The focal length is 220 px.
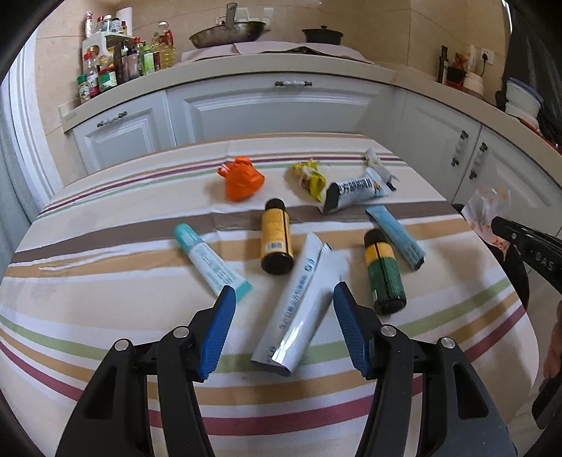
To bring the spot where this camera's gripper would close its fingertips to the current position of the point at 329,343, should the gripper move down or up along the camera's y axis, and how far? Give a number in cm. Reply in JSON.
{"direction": "down", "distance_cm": 3.3}

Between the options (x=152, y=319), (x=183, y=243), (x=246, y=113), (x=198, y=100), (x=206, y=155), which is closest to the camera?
(x=152, y=319)

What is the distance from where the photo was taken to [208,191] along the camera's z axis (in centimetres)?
24.0

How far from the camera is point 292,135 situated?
37.9 cm

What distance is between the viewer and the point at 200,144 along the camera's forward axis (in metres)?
0.36

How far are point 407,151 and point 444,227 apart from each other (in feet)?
2.07

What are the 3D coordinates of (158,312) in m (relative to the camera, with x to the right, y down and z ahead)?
(-0.091, 0.056, 0.131)

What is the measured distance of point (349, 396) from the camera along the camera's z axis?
96 mm

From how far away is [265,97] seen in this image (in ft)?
1.88

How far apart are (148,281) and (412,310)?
209 mm

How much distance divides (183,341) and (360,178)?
0.20 metres

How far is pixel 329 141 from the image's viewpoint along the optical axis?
36.2cm

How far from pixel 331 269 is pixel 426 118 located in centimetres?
72.8

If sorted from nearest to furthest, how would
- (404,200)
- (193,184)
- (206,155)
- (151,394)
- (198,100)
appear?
(151,394)
(404,200)
(193,184)
(206,155)
(198,100)

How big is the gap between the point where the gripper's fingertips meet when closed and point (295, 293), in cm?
1.3

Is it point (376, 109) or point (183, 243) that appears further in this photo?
point (376, 109)

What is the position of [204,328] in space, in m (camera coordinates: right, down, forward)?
(-0.033, 0.038, 0.080)

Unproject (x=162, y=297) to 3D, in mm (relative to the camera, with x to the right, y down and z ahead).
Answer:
(-92, 46, 141)

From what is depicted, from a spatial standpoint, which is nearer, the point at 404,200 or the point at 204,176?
the point at 404,200

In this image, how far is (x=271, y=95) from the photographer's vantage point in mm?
573

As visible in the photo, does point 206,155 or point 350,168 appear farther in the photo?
point 206,155

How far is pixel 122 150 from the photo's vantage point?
532 mm

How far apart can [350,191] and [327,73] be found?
608mm

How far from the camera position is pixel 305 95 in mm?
594

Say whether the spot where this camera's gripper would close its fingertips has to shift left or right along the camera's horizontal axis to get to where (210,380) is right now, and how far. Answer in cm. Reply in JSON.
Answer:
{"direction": "left", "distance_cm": 4.3}

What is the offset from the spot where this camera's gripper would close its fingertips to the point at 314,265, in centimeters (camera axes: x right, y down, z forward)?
(2.0, -1.6, 0.6)

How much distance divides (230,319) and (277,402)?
0.06m
